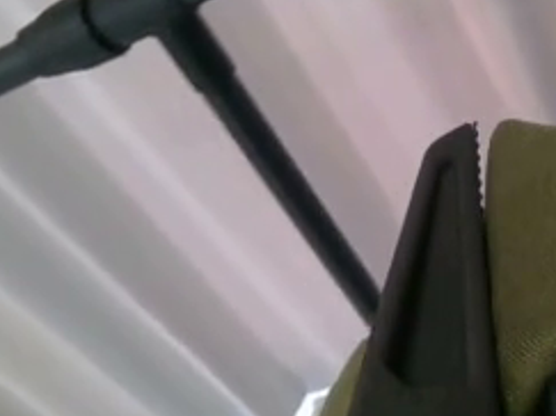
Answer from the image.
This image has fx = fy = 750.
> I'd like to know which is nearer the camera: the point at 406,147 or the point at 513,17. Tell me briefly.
The point at 513,17.
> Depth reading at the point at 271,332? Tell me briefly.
It's roughly 5.3 feet from the lens.
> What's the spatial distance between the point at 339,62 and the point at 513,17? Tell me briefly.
About 0.9 feet apart.
